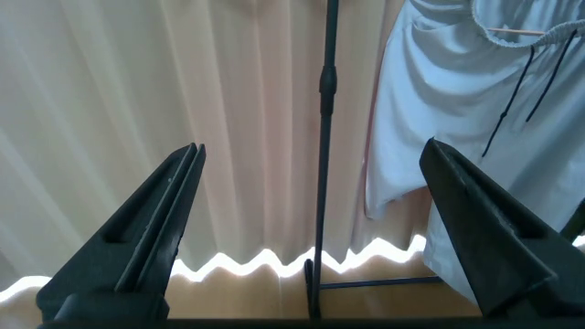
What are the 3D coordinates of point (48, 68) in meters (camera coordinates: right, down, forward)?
(-0.550, -0.215, 0.691)

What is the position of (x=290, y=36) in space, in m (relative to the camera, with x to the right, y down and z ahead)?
(0.004, -0.284, 0.675)

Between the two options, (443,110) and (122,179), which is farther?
(122,179)

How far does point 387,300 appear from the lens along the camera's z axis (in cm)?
105.7

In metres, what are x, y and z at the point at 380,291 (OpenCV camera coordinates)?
(0.334, 0.468, 1.081)

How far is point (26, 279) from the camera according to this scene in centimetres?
116.4

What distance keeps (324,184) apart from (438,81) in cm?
33.5

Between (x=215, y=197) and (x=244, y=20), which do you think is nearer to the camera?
(x=244, y=20)

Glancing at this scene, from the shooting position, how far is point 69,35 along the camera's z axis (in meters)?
0.653

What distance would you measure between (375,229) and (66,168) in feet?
3.427

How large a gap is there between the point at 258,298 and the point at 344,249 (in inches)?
14.38

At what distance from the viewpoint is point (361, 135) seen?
2.728 feet

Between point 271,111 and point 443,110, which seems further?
point 271,111

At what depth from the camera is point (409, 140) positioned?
2.418 feet

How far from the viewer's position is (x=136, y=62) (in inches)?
27.53

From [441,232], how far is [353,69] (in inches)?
19.78

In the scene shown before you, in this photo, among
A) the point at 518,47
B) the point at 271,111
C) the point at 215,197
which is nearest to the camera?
the point at 518,47

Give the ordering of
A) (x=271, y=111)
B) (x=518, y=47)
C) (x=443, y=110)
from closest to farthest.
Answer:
(x=518, y=47), (x=443, y=110), (x=271, y=111)

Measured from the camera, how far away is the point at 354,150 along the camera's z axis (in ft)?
2.854

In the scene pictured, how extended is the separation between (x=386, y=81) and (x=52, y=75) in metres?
0.782

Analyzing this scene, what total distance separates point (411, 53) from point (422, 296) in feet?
2.786

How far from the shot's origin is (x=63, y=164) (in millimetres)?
857

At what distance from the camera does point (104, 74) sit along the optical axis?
2.305 ft
